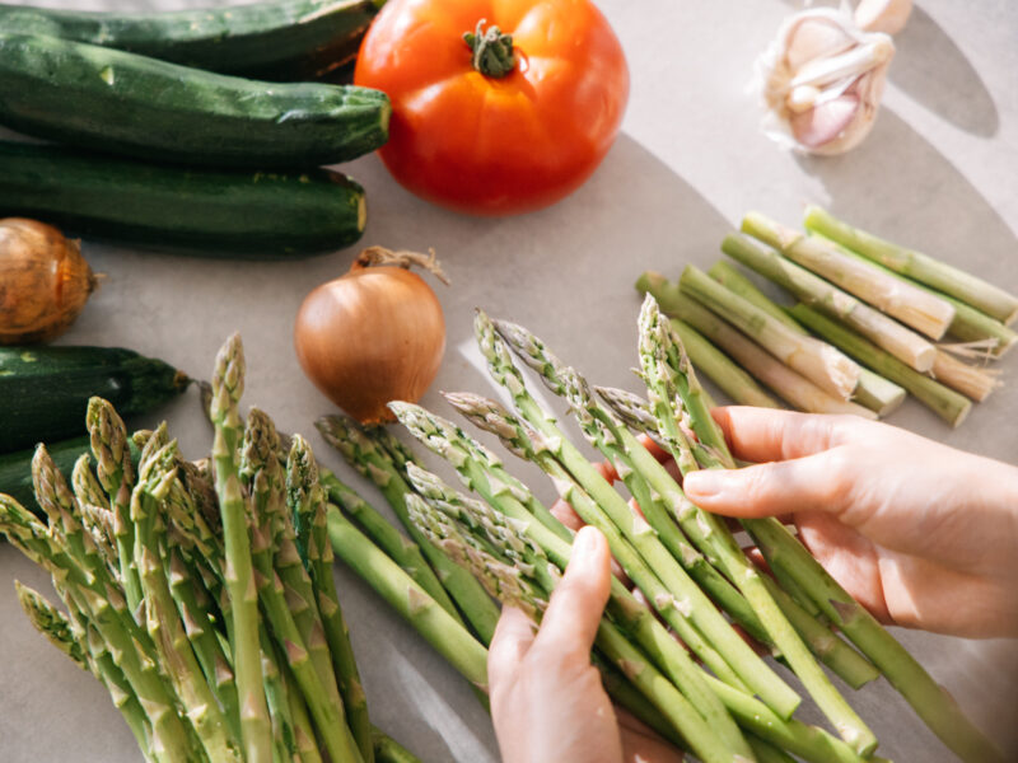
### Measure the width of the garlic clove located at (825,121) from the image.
Around 0.7 inches

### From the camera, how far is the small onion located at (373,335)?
Around 18.9 inches

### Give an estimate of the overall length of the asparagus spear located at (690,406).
Around 7.1 inches

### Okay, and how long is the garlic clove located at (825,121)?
Around 1.3 inches

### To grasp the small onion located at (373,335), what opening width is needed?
Around 2.4 inches

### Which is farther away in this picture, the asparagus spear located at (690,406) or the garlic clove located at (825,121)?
The garlic clove

